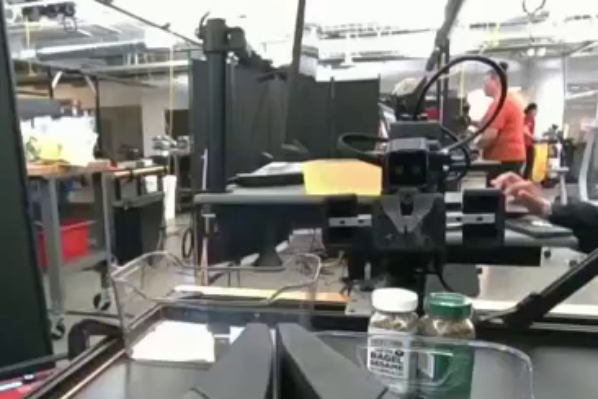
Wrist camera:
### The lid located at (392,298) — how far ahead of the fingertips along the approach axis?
38.6 centimetres

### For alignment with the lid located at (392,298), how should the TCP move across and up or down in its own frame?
right by 15.6 centimetres, down by 17.0 centimetres

